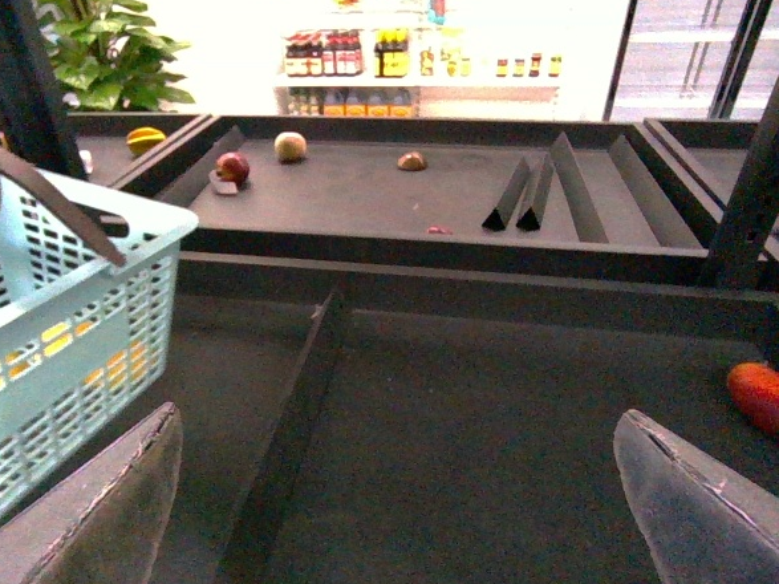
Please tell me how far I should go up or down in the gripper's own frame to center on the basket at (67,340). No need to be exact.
15 centimetres down
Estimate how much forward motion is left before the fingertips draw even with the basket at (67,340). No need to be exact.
About 25 centimetres
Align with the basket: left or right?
Left
